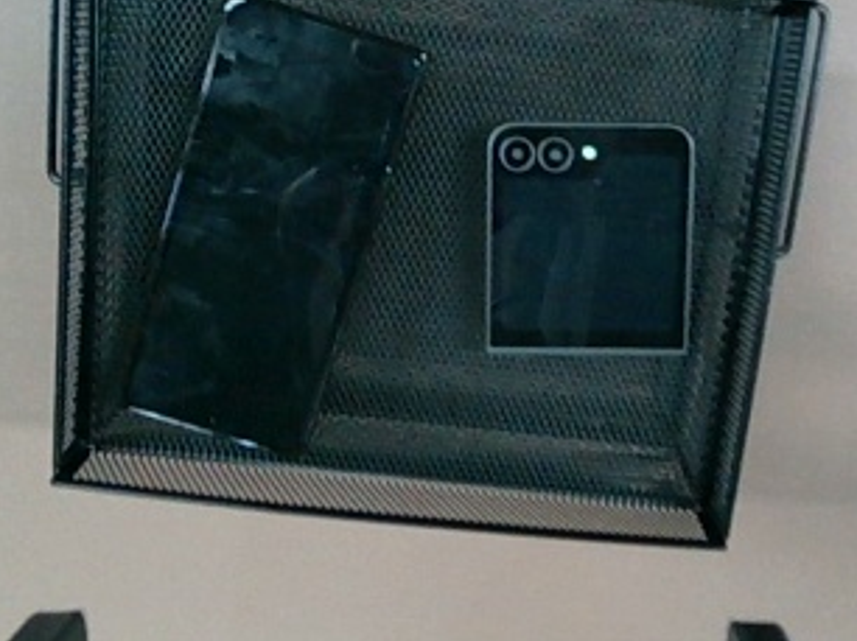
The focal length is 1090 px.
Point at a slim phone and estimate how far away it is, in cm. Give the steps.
Position in the image: (303, 93)
Edge pixels: (200, 430), (329, 22)
Size in the image = sqrt((329 - 200)^2 + (430 - 22)^2) = 428 px
Actual size ≈ 15.9 cm
Distance from the camera = focal length * actual size / size in the image = 1090 * 15.9 / 428 = 40.5 cm
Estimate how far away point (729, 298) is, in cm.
40.7
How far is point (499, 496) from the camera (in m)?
0.40
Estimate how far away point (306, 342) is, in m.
0.40
